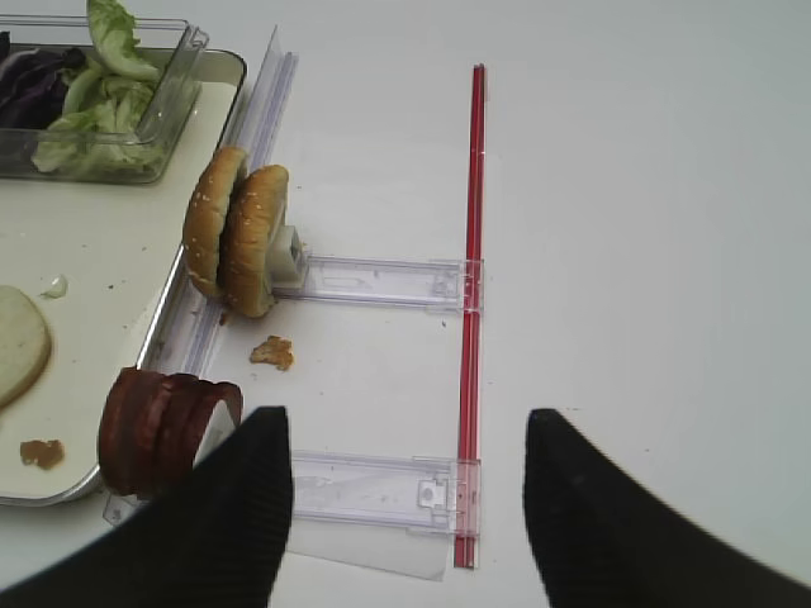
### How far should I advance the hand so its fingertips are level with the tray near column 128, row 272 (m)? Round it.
0.28 m

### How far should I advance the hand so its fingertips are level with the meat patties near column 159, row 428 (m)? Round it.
0.14 m

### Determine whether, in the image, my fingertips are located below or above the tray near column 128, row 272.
Below

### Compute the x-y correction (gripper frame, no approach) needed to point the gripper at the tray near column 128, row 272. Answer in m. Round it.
0.18 m to the left and 0.07 m down

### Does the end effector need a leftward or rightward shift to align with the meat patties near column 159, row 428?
Left

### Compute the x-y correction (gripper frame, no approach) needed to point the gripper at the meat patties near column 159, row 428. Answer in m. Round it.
0.11 m to the left and 0.09 m down

